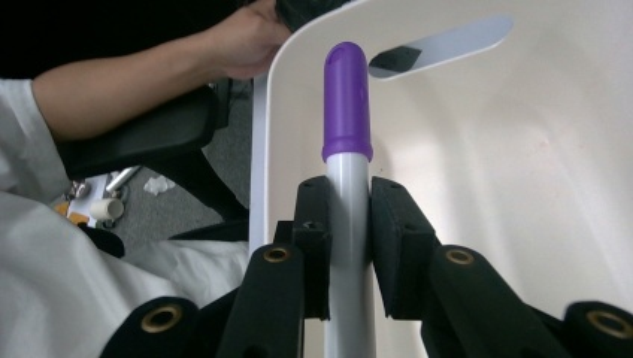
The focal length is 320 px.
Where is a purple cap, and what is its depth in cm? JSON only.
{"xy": [348, 133], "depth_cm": 10.4}
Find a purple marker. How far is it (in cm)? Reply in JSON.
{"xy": [348, 152], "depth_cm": 10.2}
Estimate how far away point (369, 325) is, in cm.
8.6
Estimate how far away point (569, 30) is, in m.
0.176
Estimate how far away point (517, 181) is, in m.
0.233
